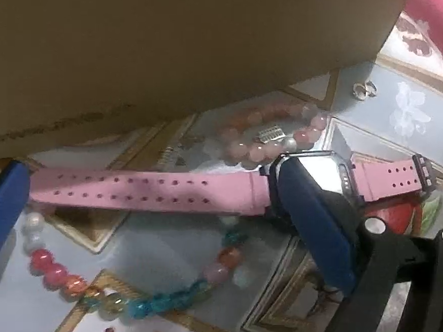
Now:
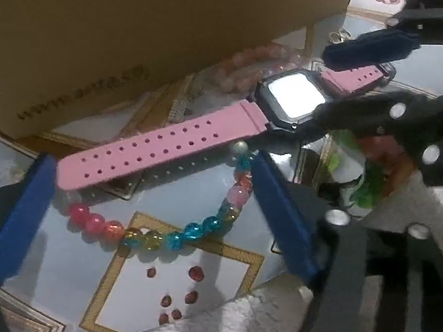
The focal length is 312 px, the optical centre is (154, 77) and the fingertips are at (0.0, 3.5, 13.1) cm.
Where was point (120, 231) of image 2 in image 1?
[81, 287]
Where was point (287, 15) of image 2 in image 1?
[312, 58]
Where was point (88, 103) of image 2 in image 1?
[68, 133]
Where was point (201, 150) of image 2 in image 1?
[187, 212]
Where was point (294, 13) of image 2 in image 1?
[319, 56]
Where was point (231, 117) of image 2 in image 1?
[231, 185]
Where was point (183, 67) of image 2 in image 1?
[182, 106]
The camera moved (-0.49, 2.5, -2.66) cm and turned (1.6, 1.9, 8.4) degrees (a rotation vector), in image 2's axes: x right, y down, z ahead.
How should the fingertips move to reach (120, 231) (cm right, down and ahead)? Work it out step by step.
Match in image 1: (81, 287)
Lens distortion: too large to triangulate
Estimated depth ~ 12.9 cm
Right of the camera ~ -1.6 cm
Down from the camera ~ 7.0 cm
From the fingertips = (right, down, depth) - fingertips = (-1.6, 7.0, 12.9) - (0.0, 3.5, 13.1) = (-1.6, 3.5, -0.2) cm
Would closing now pinch that exact spot? no
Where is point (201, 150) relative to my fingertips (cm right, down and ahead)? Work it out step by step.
Match in image 1: (187, 212)
Lens distortion: too large to triangulate
Estimated depth ~ 15.1 cm
Right of the camera ~ 2.3 cm
Down from the camera ~ 3.7 cm
From the fingertips = (right, down, depth) - fingertips = (2.3, 3.7, 15.1) - (0.0, 3.5, 13.1) = (2.3, 0.2, 2.0) cm
Would closing now pinch that exact spot? no
